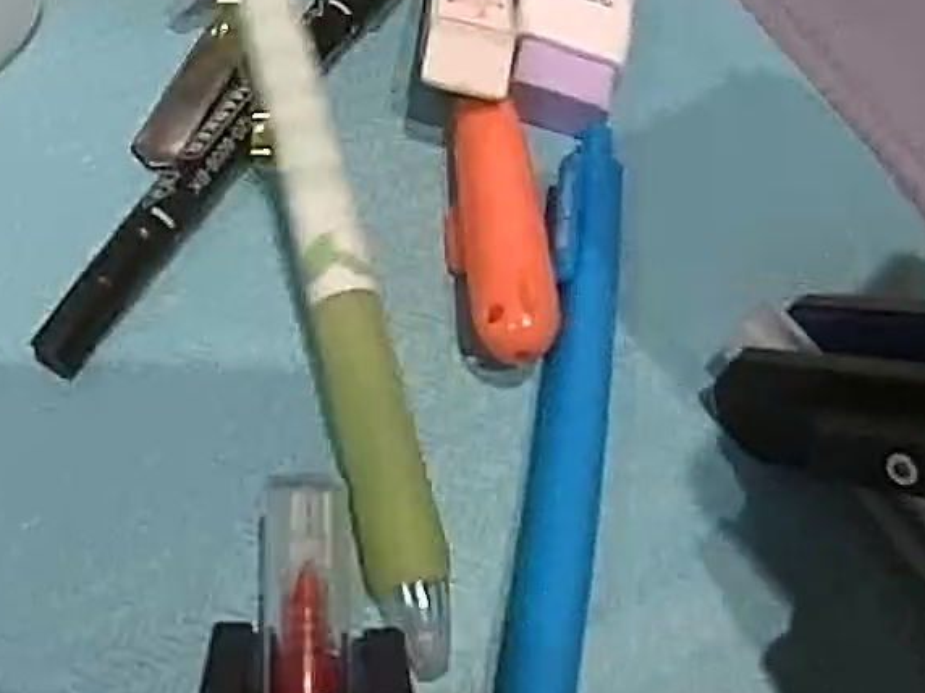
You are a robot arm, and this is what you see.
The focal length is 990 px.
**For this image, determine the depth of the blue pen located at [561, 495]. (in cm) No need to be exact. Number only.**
14

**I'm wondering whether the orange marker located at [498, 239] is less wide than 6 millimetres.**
No

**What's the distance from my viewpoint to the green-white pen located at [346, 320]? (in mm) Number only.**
143

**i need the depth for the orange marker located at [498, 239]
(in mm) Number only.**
153

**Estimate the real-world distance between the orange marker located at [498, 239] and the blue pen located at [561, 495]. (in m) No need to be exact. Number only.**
0.04

